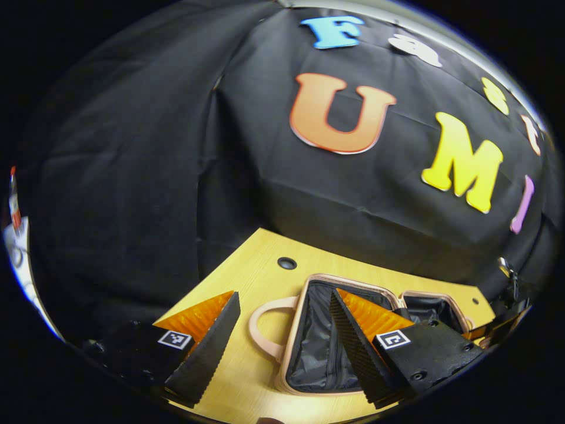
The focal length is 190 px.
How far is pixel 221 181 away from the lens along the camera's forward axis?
2.013ft

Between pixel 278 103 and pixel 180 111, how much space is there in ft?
1.00

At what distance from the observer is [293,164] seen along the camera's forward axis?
536 millimetres

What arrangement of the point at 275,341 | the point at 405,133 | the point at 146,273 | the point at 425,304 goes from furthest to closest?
the point at 146,273 > the point at 405,133 > the point at 425,304 > the point at 275,341

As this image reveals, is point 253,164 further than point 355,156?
Yes

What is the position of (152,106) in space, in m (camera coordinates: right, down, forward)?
(-0.374, -0.343, 0.357)

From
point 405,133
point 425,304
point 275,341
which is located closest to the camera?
point 275,341

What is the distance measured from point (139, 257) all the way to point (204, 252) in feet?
0.93

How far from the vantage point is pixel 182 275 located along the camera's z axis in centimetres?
66.4

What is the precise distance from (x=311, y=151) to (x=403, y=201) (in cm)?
32.0

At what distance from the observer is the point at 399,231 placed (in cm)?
49.9

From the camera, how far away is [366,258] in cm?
56.6

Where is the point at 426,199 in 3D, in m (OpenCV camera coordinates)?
(0.429, -0.046, 0.444)

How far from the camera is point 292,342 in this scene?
0.19 metres

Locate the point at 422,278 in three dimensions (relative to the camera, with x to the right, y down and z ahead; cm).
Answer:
(49.0, 26.5, 48.6)

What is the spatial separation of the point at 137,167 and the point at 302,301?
1.862 ft

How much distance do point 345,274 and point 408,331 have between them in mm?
444

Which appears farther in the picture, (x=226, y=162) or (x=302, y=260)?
(x=226, y=162)

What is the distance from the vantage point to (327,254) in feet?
1.85

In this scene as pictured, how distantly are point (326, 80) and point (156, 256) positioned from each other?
890 millimetres

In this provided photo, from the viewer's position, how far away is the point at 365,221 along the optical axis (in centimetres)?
52.5

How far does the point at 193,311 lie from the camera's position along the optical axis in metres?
0.10

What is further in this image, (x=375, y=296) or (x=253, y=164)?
(x=253, y=164)
